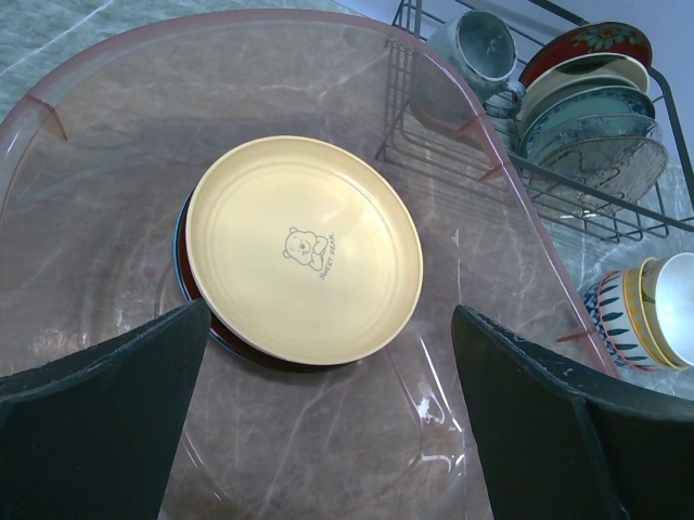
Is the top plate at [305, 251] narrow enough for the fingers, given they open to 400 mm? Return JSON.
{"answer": true}
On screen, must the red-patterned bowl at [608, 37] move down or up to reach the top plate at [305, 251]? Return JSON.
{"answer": "down"}
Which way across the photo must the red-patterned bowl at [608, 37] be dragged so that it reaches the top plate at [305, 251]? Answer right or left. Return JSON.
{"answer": "left"}
